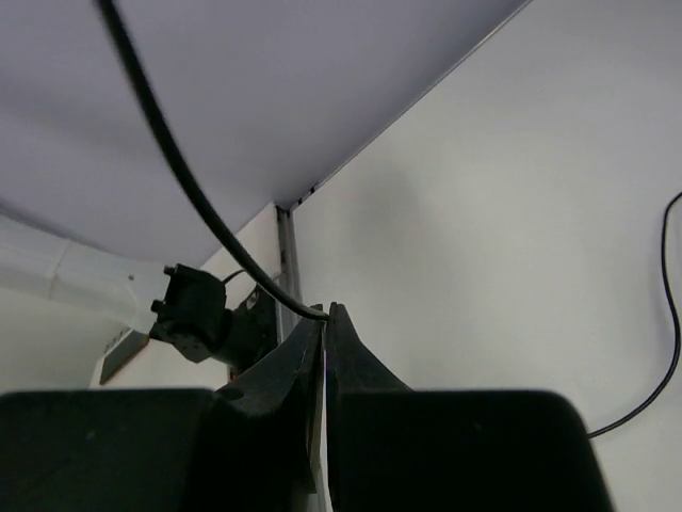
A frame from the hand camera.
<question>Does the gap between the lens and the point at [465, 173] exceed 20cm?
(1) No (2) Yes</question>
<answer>(2)</answer>
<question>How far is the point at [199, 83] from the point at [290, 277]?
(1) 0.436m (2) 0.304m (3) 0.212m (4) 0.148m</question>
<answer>(2)</answer>
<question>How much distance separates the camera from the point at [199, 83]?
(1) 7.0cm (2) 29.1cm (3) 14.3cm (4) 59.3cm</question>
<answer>(4)</answer>
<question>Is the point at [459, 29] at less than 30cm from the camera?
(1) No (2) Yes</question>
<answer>(1)</answer>
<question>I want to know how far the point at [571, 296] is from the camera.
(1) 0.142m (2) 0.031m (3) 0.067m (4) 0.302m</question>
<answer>(4)</answer>
